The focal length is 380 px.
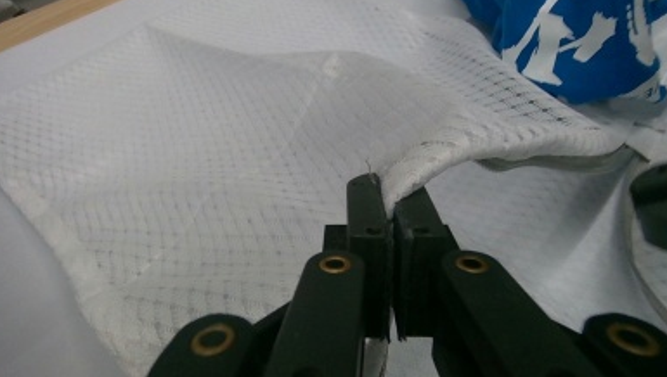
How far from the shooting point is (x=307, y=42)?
265 mm

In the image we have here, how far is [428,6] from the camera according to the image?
282mm

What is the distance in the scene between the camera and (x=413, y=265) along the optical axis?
0.074m

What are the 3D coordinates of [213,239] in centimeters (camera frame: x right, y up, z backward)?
(-5.7, -2.4, -18.1)

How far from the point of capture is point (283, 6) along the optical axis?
0.293 metres

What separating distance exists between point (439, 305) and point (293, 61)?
20.2 cm

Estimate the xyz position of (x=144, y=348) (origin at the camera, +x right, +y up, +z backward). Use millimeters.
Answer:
(-73, -62, -148)

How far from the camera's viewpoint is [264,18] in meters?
0.286

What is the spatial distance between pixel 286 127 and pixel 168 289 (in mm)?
104

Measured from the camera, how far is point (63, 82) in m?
0.259

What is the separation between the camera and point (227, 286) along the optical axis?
16.7cm

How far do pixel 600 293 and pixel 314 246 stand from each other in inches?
4.79

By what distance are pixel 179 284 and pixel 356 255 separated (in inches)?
4.93

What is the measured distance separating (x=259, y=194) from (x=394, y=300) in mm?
125

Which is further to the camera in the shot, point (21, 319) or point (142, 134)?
point (142, 134)

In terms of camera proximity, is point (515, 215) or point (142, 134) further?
point (142, 134)

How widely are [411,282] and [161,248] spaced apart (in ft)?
0.470

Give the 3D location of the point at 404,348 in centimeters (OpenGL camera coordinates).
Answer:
(2.8, -6.3, -14.7)

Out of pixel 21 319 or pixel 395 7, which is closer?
pixel 21 319

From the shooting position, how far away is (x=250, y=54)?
0.855 feet

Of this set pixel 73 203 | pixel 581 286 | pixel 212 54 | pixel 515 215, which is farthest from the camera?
pixel 212 54

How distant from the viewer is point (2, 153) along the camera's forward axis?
225mm

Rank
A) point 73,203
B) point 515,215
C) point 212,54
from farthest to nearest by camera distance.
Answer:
1. point 212,54
2. point 73,203
3. point 515,215
